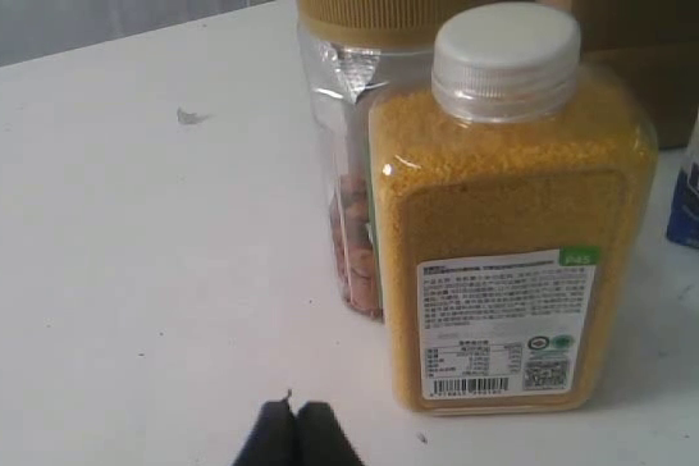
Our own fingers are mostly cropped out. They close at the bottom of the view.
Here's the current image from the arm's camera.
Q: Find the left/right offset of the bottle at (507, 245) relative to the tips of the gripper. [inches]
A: right: 2.7 inches
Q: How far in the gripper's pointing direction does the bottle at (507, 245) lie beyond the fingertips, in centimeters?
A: 9.0 centimeters
